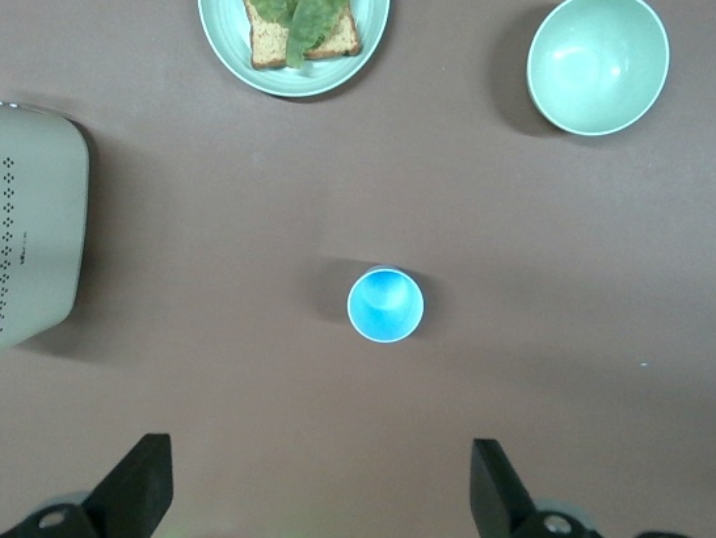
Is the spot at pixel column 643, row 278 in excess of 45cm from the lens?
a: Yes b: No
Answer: a
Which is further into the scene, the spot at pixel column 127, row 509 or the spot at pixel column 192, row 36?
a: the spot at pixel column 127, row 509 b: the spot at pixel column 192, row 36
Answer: b
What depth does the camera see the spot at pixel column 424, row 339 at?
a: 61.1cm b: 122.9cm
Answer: a
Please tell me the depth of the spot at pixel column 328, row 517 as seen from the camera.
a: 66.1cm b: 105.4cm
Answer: a
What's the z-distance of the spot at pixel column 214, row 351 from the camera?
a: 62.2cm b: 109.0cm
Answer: a
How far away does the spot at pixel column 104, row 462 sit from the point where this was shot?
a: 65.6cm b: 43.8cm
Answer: a
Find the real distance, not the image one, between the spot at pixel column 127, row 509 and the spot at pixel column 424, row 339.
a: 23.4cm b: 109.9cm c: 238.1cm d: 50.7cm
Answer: d
